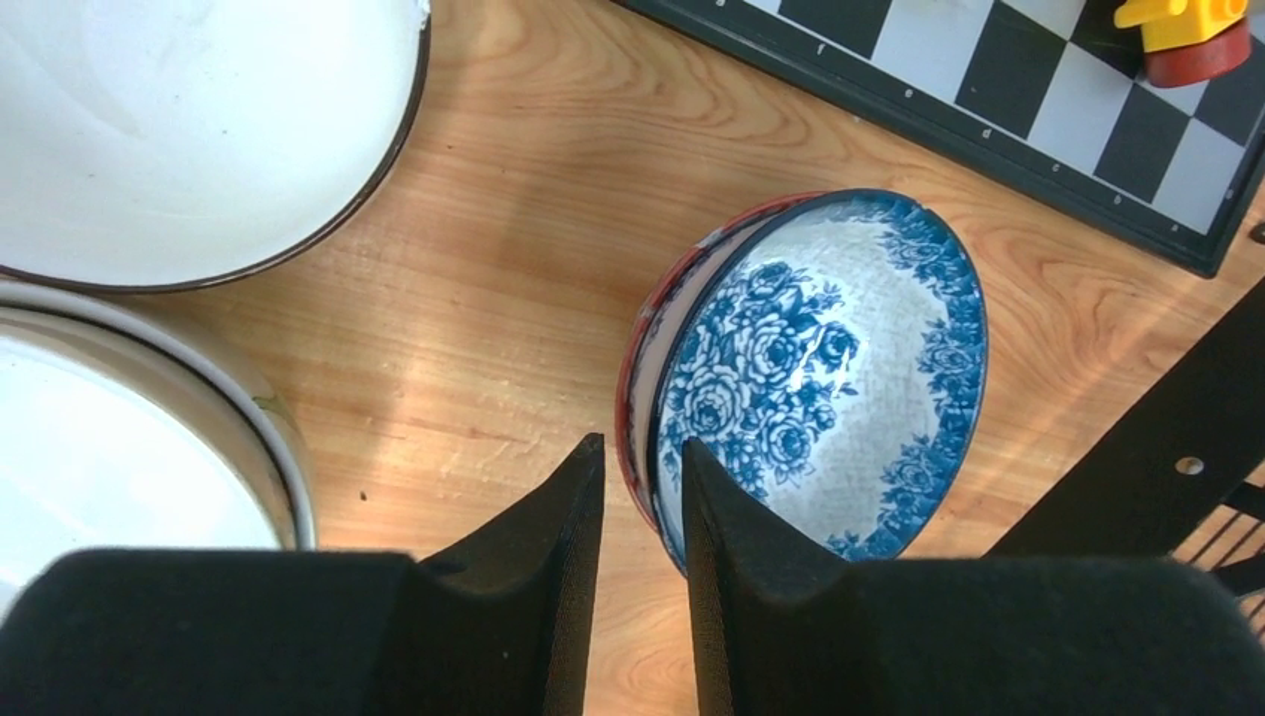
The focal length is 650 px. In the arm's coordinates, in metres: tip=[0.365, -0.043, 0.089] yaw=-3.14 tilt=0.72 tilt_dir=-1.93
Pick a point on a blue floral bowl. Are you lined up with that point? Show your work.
Blue floral bowl: at (824, 373)
Spot straight below the gripper: (623, 425)
Gap right in the image ≈ 0.075 m
Gap up in the image ≈ 0.004 m
Image right, in the arm's axes = (cos(yaw), sin(yaw)) = (cos(-3.14), sin(-3.14)) = (-1.000, -0.002)
Image up, in the arm's axes = (-sin(yaw), cos(yaw)) = (0.002, -1.000)
Move = gap right * image right + gap up * image up = 0.075 * (-1.000, -0.002) + 0.004 * (0.002, -1.000) = (-0.075, -0.004) m
Target = tip + move = (0.365, -0.043) + (-0.075, -0.004) = (0.290, -0.047) m
Distance to move = sqrt((-0.075)^2 + (-0.004)^2) = 0.075 m
Lined up (within 0.02 m)? 0.075 >= 0.02, so no
